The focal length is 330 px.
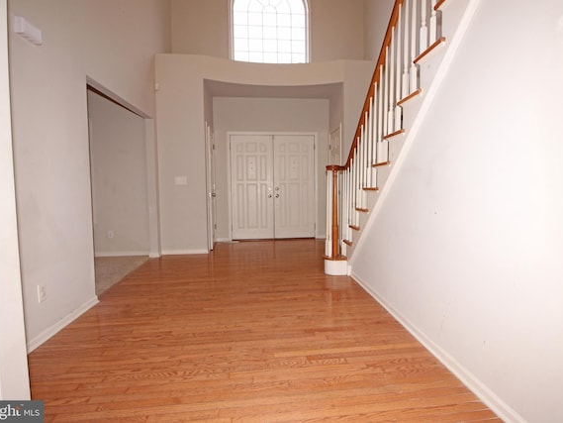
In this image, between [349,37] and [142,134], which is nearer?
[142,134]

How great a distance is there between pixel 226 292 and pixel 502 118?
8.62 ft

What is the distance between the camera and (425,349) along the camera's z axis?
198cm

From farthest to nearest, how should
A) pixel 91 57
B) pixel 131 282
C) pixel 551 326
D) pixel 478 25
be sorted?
pixel 131 282 > pixel 91 57 > pixel 478 25 > pixel 551 326

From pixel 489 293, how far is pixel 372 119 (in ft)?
5.60

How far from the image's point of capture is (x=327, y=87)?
208 inches

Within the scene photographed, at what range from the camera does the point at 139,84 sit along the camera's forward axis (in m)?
4.13

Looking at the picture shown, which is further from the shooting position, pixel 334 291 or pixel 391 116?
pixel 334 291

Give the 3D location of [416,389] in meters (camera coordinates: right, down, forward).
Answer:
(0.67, 0.88, 1.61)

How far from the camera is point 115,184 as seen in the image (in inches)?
199

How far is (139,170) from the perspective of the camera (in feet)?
16.4

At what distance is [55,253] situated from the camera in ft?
8.09

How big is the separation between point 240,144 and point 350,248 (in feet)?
11.3

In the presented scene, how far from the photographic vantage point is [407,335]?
7.17ft

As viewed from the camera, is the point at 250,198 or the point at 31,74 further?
the point at 250,198

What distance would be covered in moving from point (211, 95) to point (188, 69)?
3.16 feet

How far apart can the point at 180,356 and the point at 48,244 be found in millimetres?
1283

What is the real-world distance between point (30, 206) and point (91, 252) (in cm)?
94

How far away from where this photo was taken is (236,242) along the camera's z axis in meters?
6.13

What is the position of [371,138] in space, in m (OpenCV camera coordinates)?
(0.76, -0.62, 2.75)

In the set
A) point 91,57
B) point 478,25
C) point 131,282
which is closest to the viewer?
point 478,25

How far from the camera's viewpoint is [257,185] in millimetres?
6232

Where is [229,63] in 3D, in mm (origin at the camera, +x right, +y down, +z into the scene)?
(-780, -2206, 4938)
